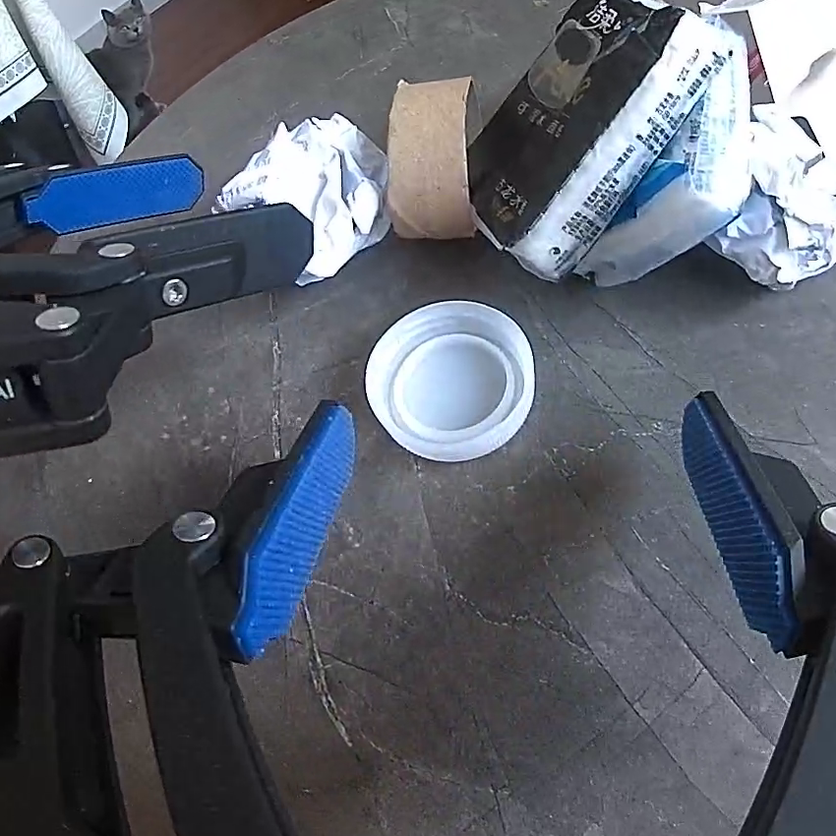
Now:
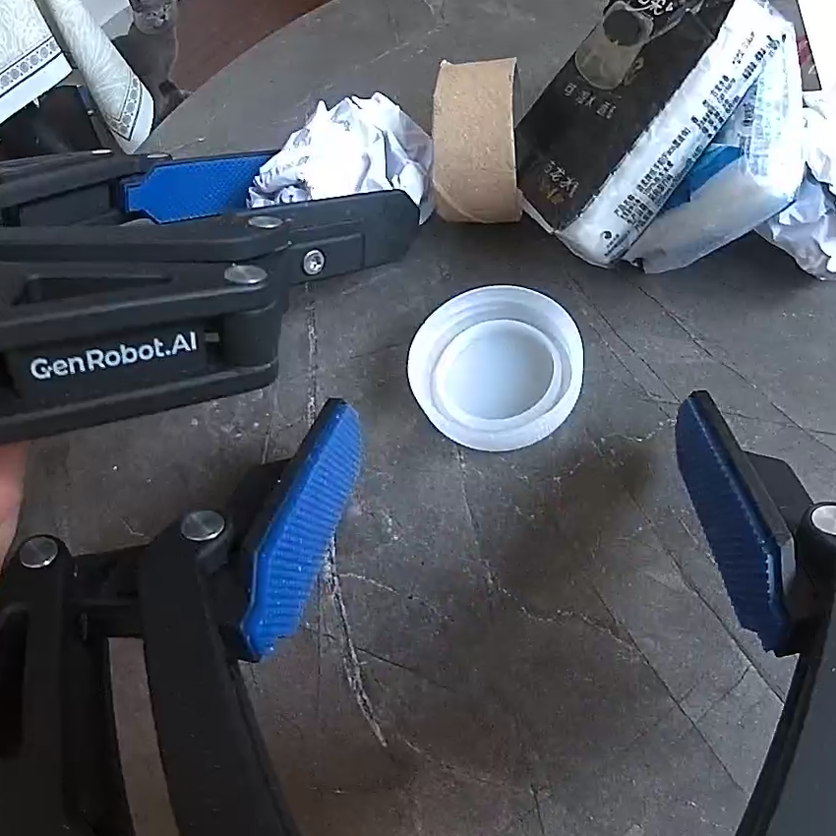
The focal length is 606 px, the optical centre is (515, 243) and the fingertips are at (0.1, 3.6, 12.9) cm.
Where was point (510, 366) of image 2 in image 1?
[465, 379]
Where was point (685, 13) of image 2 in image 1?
[631, 32]
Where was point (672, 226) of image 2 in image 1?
[620, 241]
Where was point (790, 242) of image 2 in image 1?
[739, 254]
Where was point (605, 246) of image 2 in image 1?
[554, 261]
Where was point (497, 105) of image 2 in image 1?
[450, 125]
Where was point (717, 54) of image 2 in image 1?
[662, 72]
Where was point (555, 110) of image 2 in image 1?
[508, 129]
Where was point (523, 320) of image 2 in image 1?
[477, 334]
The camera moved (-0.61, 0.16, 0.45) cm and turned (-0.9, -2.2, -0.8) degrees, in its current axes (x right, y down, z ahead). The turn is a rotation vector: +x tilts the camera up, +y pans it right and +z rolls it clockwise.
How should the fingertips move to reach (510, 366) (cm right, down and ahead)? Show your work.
In image 1: (465, 379)
Lens distortion: too large to triangulate
Depth ≈ 14.1 cm
Right of the camera = (x - centre x) * depth / focal length = (510 - 515) * 14.1 / 606 = -0.1 cm
Down from the camera = (y - centre y) * depth / focal length = (366 - 243) * 14.1 / 606 = 2.9 cm
Offset = (right, down, depth) - fingertips = (-0.1, 2.9, 14.1) - (0.1, 3.6, 12.9) = (-0.2, -0.7, 1.2) cm
Would closing now pinch that exact spot? maybe
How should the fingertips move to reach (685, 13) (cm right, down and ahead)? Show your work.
In image 1: (631, 32)
Lens distortion: too large to triangulate
Depth ≈ 12.8 cm
Right of the camera ≈ 3.9 cm
Down from the camera ≈ -5.3 cm
Offset = (right, down, depth) - fingertips = (3.9, -5.3, 12.8) - (0.1, 3.6, 12.9) = (3.8, -8.9, -0.1) cm
Would closing now pinch that exact spot? no
